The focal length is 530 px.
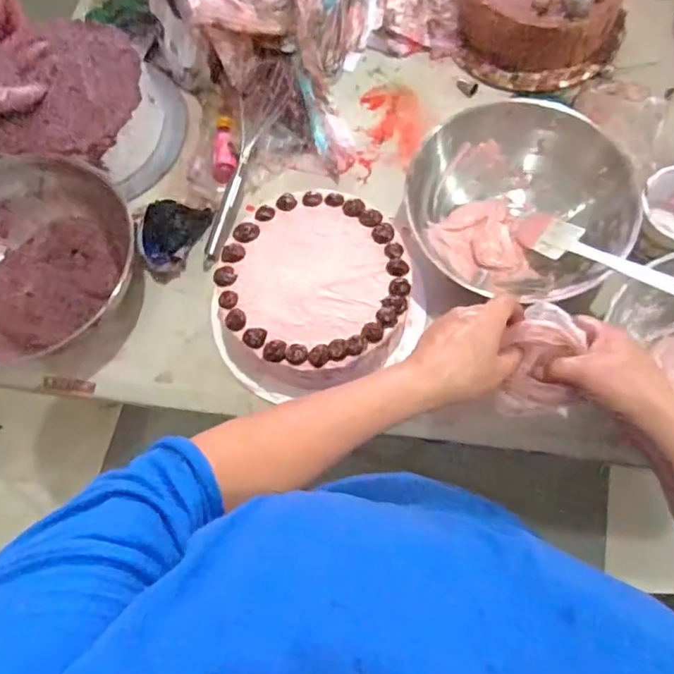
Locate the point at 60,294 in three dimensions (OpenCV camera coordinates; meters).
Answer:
(-0.320, -0.050, 0.633)

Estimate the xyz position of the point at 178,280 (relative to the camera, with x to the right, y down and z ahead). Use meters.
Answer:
(-0.189, -0.068, 0.644)

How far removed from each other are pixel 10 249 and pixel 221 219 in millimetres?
252

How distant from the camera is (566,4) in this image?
0.61 m

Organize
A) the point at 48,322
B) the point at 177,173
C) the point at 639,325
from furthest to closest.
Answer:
the point at 177,173 → the point at 48,322 → the point at 639,325

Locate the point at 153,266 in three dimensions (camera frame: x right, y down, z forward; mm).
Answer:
(-212, -82, 626)

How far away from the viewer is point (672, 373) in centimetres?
56.2

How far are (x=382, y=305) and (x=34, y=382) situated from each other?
0.41 meters

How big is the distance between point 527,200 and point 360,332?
0.28 meters

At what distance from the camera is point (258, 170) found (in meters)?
0.69

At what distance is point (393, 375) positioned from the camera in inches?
15.28

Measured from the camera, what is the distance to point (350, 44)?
2.377 feet

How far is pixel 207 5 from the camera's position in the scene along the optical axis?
627mm

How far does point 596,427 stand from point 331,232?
0.34 m

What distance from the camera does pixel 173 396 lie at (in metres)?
0.59

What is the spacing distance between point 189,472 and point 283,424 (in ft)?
0.22

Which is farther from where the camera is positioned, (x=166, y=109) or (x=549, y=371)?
(x=166, y=109)

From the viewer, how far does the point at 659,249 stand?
561 mm

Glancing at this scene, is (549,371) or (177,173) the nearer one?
(549,371)

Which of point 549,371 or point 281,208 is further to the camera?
point 281,208

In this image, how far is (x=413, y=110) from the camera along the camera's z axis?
0.70m

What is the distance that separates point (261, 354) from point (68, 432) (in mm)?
972

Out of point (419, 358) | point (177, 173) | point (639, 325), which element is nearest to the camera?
point (419, 358)
